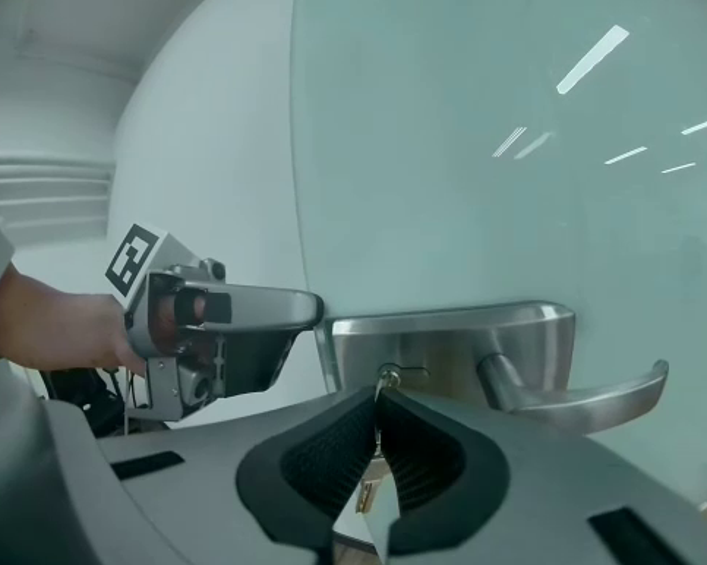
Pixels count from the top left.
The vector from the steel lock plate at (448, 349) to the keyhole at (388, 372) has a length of 4.4 centimeters.
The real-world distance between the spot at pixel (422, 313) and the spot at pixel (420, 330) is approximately 1.1 centimeters.
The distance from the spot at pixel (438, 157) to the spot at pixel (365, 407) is 15.3 centimeters.
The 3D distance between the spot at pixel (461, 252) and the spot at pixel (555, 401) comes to 10.2 centimeters.
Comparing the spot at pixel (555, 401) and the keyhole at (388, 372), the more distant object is the keyhole at (388, 372).
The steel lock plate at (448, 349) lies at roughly 13.5 centimeters from the camera.
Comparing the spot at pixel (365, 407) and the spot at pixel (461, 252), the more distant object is the spot at pixel (461, 252).
